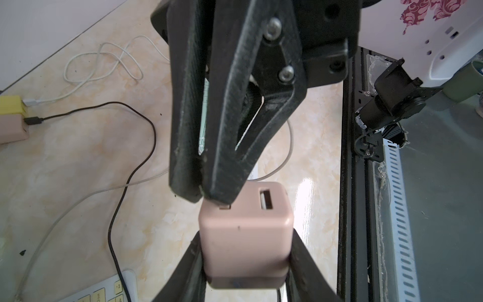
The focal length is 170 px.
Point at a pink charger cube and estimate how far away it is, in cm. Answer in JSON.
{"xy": [235, 224], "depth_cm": 6.5}
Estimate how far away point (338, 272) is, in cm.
27.9
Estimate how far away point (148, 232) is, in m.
0.27
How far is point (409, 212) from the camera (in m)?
0.34
